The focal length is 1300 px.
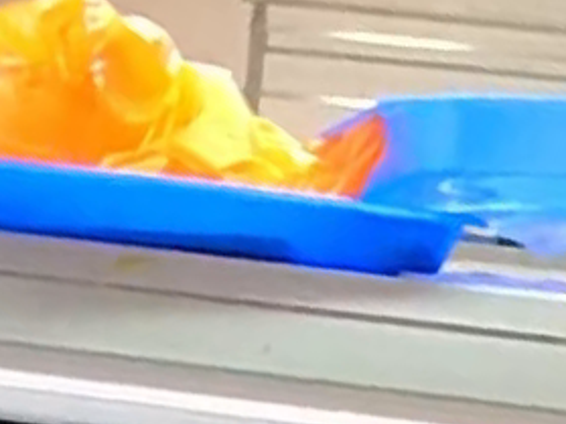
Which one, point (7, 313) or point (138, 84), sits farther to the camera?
point (138, 84)

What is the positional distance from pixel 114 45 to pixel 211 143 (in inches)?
2.99

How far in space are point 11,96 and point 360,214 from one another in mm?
204

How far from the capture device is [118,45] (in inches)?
26.64

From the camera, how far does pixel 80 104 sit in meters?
0.672

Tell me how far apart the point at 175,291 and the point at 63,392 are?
77mm

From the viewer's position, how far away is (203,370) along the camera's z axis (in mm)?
637

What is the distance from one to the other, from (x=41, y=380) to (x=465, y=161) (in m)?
0.231

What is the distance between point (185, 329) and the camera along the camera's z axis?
0.613 meters

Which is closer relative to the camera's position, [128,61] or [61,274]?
[61,274]

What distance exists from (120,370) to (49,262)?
0.253ft

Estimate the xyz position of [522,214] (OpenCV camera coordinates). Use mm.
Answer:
(119, 1, 663)

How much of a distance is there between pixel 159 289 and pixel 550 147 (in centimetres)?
21.0

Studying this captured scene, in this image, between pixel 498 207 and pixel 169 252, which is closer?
pixel 169 252

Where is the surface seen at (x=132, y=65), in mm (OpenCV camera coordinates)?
(-79, -77, 686)

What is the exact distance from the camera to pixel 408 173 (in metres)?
0.631

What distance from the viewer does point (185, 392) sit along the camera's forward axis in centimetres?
64.2

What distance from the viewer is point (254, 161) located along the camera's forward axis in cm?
64.8

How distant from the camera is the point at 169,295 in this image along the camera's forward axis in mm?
600

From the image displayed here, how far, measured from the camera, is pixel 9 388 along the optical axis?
60.4 cm

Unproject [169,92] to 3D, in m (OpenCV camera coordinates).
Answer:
(-0.060, -0.063, 0.683)
